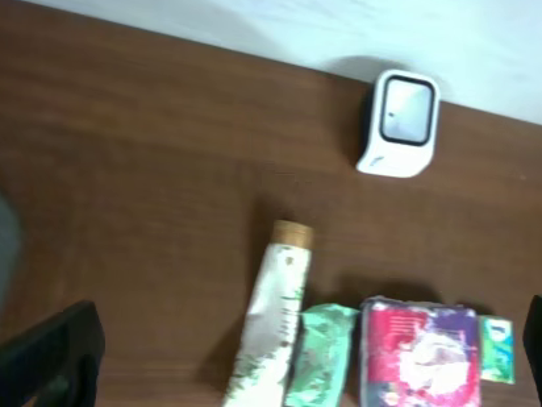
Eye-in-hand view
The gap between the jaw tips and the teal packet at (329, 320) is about 0.39 metres.
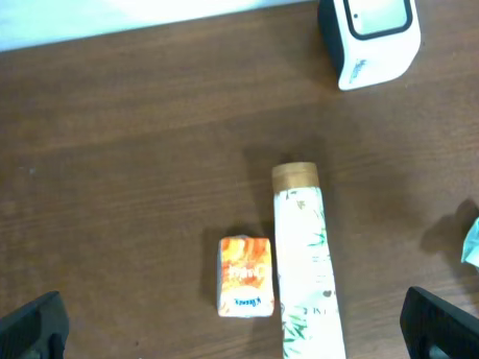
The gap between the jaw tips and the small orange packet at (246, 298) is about 0.25 metres.
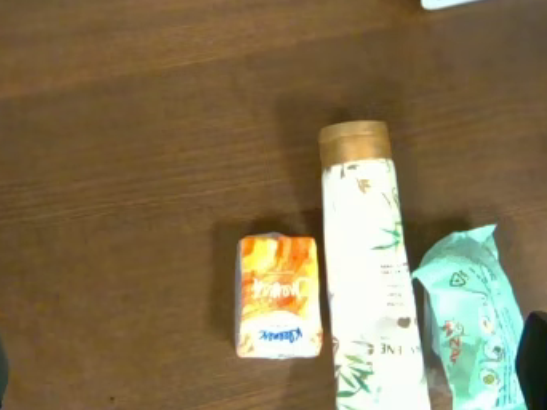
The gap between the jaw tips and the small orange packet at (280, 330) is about 0.25 metres.
